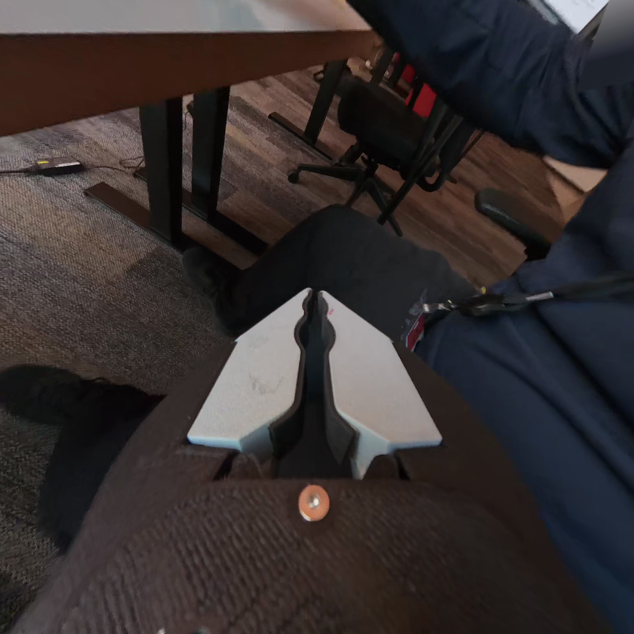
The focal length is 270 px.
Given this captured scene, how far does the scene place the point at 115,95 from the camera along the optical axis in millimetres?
138

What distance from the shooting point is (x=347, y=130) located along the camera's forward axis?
1099mm

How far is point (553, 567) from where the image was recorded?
4.5cm

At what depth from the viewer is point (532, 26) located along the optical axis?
0.864 feet

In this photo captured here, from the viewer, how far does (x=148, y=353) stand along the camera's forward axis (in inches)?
29.18

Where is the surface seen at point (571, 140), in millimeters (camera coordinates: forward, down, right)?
(283, -188, 271)

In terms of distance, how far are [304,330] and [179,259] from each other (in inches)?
38.18

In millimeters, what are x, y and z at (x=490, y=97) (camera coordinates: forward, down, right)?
(295, -243, 192)

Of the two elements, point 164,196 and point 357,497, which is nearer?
point 357,497

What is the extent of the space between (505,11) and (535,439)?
39.0 cm

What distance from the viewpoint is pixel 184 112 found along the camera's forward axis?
4.437ft

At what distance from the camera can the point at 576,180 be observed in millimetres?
4039

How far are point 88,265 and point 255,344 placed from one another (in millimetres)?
976

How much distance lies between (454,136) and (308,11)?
3.024 feet

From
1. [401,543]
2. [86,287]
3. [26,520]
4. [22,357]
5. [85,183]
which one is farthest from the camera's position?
[85,183]

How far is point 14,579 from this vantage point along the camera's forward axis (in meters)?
0.482

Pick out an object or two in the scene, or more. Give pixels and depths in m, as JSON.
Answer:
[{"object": "table", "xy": [137, 61], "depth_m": 0.138}]
